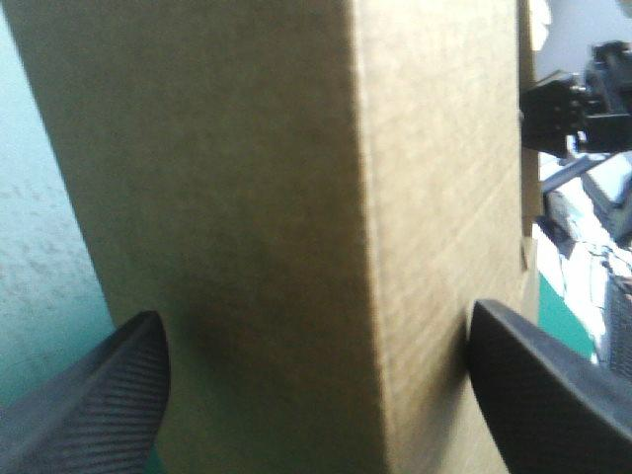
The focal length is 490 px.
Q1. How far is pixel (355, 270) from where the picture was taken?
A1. 8.1 cm

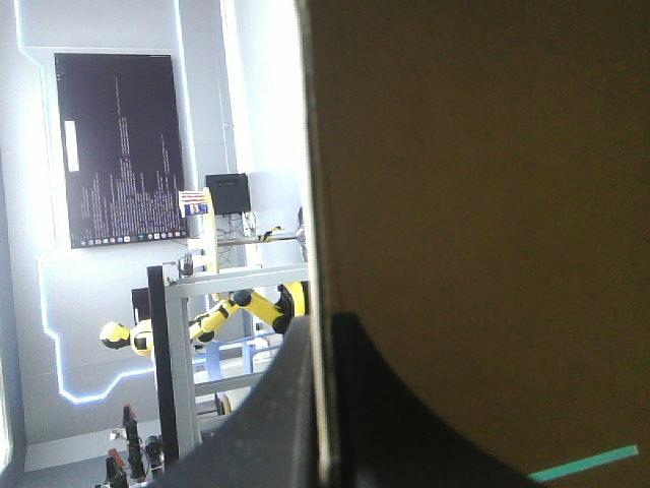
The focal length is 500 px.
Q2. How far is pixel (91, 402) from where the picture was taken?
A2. 454.7 cm

